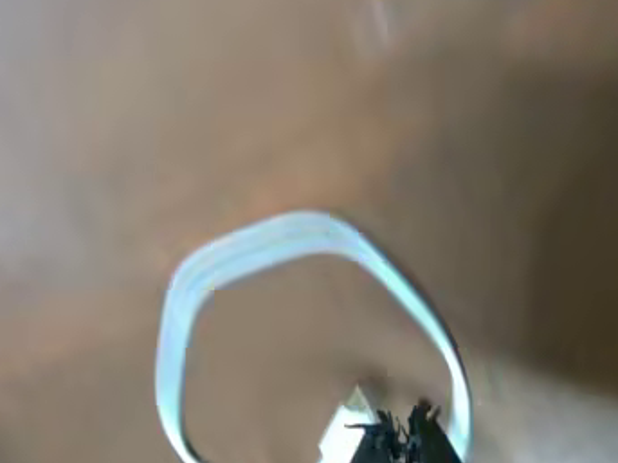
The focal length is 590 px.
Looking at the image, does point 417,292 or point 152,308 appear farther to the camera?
point 152,308

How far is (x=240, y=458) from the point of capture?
20.3 centimetres

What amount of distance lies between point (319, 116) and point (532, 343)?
0.105 m

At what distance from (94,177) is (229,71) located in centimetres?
8.0

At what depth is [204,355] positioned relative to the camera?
0.218 metres

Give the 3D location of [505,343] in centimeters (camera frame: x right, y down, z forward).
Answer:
(5.6, 3.2, 16.0)

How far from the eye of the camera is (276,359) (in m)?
0.201

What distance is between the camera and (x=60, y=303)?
0.265 metres

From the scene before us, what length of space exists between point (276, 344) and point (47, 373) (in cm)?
12.0

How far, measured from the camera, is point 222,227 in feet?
0.730

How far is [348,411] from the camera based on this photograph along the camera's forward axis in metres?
0.183

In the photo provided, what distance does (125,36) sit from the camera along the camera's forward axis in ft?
0.880

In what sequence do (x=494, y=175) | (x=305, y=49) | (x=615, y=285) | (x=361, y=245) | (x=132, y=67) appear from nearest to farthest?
(x=615, y=285) → (x=494, y=175) → (x=361, y=245) → (x=305, y=49) → (x=132, y=67)

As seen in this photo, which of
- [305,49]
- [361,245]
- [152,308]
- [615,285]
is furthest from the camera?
[152,308]

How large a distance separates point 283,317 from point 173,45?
0.125 m

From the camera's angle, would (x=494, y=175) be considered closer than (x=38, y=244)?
Yes

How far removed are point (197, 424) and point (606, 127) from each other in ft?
0.554

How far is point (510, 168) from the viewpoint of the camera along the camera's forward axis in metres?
0.167

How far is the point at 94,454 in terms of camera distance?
241 mm

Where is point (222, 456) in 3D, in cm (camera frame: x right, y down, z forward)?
(-3.0, 8.0, 20.7)

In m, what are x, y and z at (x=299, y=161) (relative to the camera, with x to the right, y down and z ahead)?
(-0.002, -0.024, 0.208)

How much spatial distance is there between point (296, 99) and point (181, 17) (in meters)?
0.073

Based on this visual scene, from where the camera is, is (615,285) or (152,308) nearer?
(615,285)
